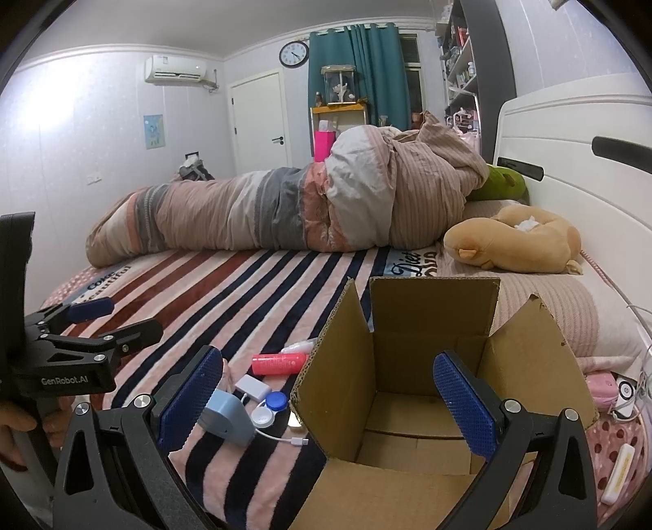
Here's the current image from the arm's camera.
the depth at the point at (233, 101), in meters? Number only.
2.804
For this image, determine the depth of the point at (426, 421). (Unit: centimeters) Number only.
25.3
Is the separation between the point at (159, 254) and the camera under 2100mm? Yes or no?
yes
